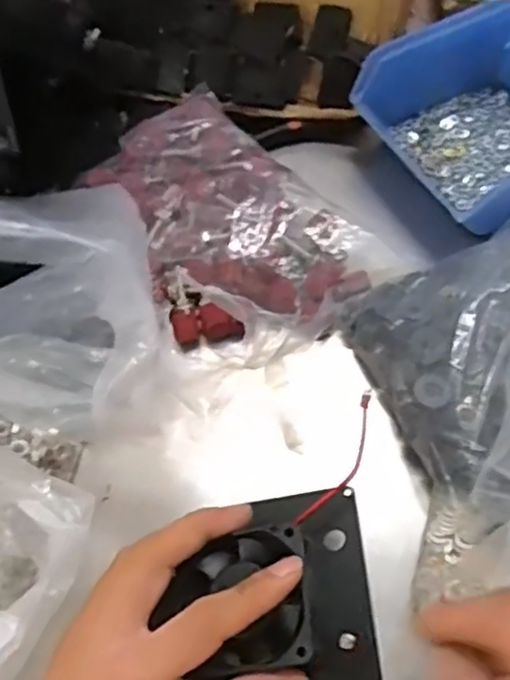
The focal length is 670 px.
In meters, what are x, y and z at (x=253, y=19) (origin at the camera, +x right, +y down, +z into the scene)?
(0.000, -0.214, 0.474)

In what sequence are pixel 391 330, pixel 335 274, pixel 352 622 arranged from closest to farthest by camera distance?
1. pixel 352 622
2. pixel 391 330
3. pixel 335 274

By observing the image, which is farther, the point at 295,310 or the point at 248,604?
the point at 295,310

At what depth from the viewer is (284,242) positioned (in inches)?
15.57

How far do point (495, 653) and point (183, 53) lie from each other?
16.82 inches

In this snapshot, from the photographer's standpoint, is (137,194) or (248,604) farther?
(137,194)

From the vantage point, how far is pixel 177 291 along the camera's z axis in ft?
1.32

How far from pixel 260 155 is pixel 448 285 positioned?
0.479 ft

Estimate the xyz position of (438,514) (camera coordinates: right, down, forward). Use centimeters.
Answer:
(9.6, 9.1, 33.9)

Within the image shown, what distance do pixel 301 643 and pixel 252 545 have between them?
0.05 meters

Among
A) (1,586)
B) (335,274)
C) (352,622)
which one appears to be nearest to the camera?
(352,622)

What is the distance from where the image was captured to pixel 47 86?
1.486 feet

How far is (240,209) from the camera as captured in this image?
0.40 metres

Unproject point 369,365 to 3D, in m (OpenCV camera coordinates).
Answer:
(0.066, 0.015, 0.381)

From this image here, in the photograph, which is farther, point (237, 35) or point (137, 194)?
point (237, 35)

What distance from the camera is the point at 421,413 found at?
343 mm

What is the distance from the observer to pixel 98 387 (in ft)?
0.98

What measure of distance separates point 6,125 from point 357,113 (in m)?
0.21

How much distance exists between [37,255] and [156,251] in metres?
0.16

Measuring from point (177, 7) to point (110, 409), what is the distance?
0.967ft

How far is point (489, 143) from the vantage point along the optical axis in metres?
0.46

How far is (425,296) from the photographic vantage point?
366 millimetres

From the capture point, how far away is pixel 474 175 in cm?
44.7
